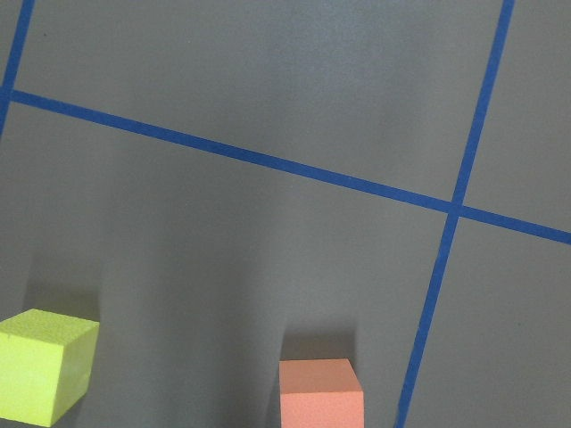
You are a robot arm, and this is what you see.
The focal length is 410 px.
<question>Let me know the depth of point (159, 86). Use cm. Answer in JSON.</question>
<answer>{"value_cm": 35}</answer>
<question>Camera-to-point (426, 347) range (cm)? Answer in JSON.</question>
<answer>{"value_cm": 36}</answer>
<question>I'd like the distance from the camera to point (86, 336). Use cm. Answer in JSON.</question>
<answer>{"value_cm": 33}</answer>
<question>Tell me the distance from the viewpoint to point (360, 134). Use cm. Answer in JSON.</question>
<answer>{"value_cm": 35}</answer>
